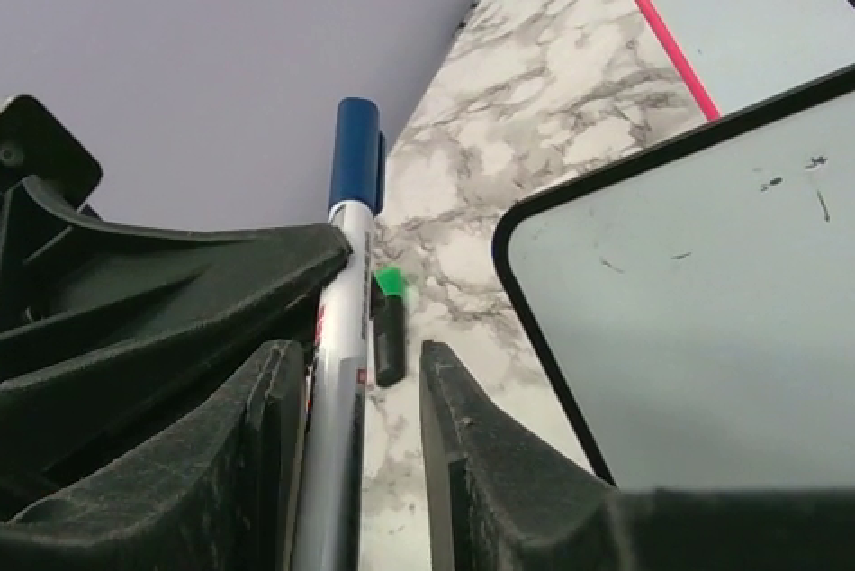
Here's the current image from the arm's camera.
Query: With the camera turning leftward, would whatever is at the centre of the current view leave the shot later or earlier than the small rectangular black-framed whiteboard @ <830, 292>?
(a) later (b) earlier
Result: a
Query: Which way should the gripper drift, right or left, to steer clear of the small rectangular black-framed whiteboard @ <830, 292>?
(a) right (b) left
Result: b
